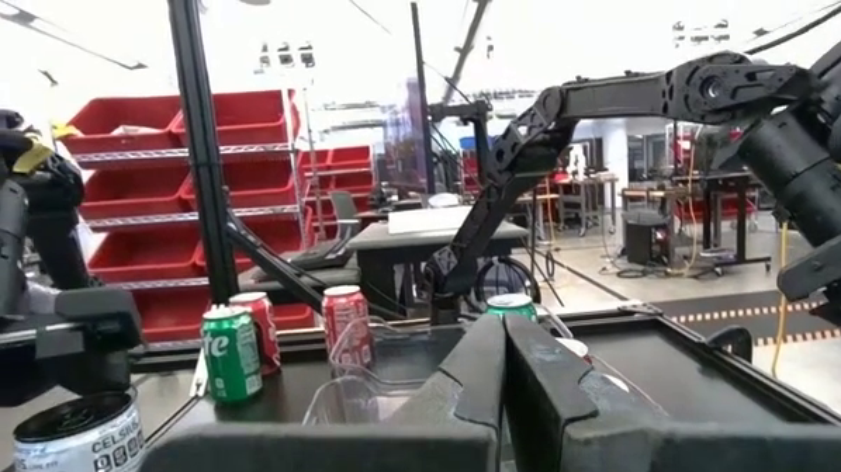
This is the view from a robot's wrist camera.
<question>Sideways distance, fingertips to the silver can in centimeters? Answer in JSON. Positive means right.</question>
<answer>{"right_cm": -21.9}</answer>
<question>Looking at the wrist camera feed, what's the up/down separation between the silver can and the gripper's pointing line in centimeters? Answer in JSON. Use signs: + is down.</question>
<answer>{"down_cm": 12.7}</answer>
<question>Find the distance between the silver can and the camera. [centimeters] Answer in JSON.</question>
<answer>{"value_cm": 24.7}</answer>
